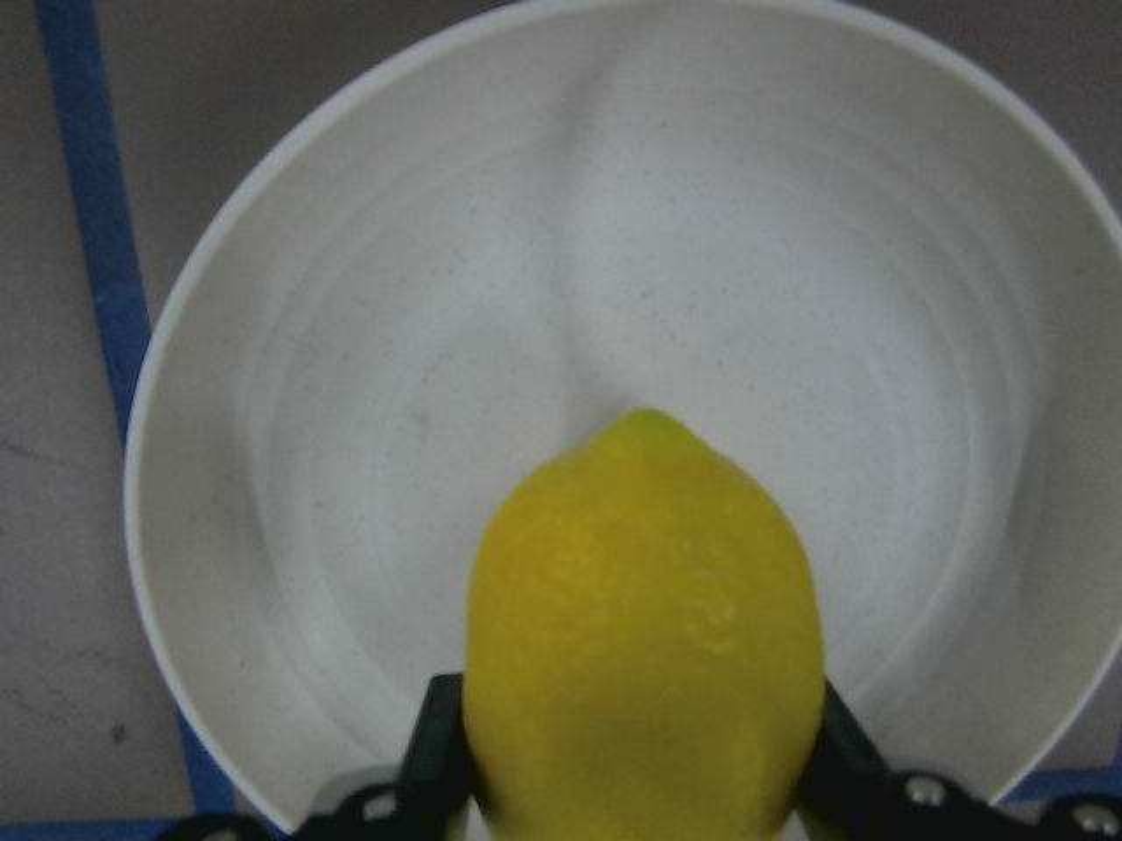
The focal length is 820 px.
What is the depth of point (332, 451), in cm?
16.7
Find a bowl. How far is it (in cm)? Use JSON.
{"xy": [774, 223], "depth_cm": 15.8}
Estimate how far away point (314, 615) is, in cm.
17.7
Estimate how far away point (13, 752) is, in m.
0.193
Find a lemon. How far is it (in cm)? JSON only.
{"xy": [644, 684], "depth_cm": 11.8}
